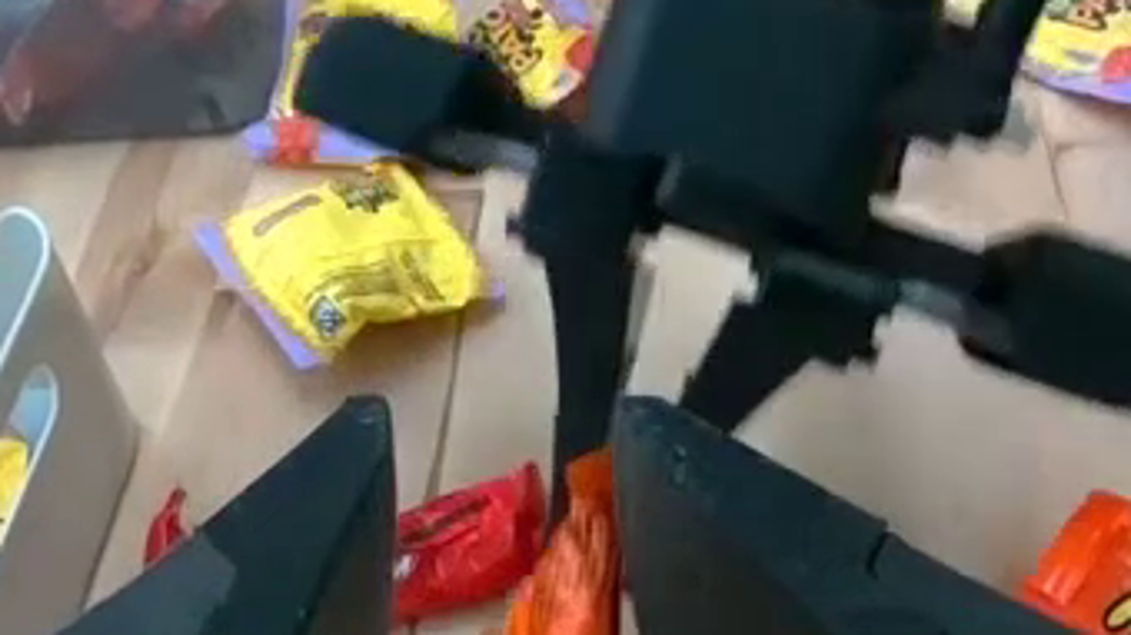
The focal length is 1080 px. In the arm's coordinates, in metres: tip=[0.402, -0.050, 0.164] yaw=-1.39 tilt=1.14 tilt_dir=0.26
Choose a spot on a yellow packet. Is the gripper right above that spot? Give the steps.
Yellow packet: pixel (344, 257)
Where the gripper would land: below the image
Error right in the image ≈ -0.056 m
Error up in the image ≈ 0.172 m
Image right, in the arm's axes = (cos(yaw), sin(yaw)) = (cos(-1.39), sin(-1.39)) = (0.180, -0.984)
Image up, in the arm's axes = (-sin(yaw), cos(yaw)) = (0.984, 0.180)
Move = error right × image right + error up × image up = -0.056 × (0.180, -0.984) + 0.172 × (0.984, 0.180) = (0.159, 0.086) m
New position = tip + move = (0.402, -0.050) + (0.159, 0.086) = (0.561, 0.036) m
Distance to move = √(0.159² + 0.086²) = 0.181 m
Lined up (within 0.02 m)? 0.181 ≥ 0.02, so no
